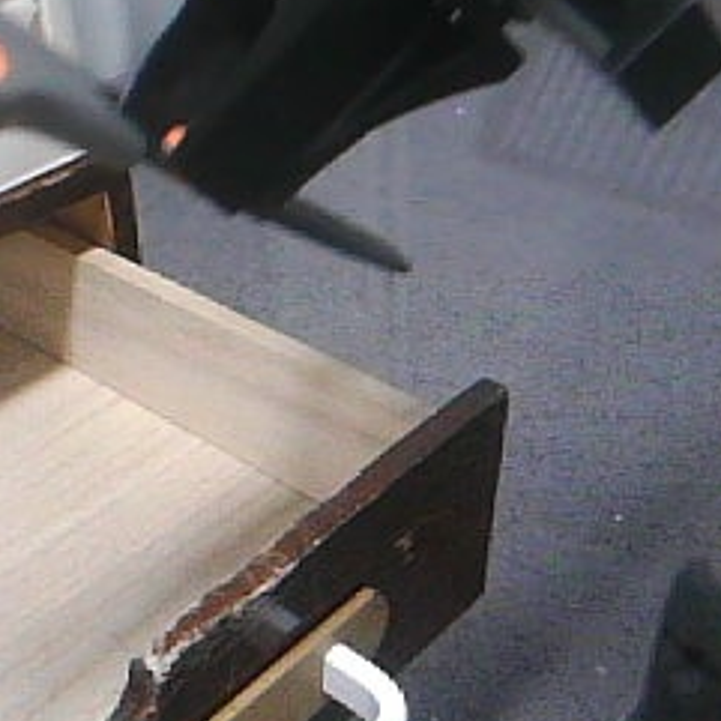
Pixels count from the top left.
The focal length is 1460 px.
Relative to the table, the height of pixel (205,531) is 12 cm.
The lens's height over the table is 41 cm.
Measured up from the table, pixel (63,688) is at 12 cm.
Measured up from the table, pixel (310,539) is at 18 cm.
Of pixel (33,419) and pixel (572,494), pixel (33,419) is higher.
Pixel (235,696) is 15 cm above the table.
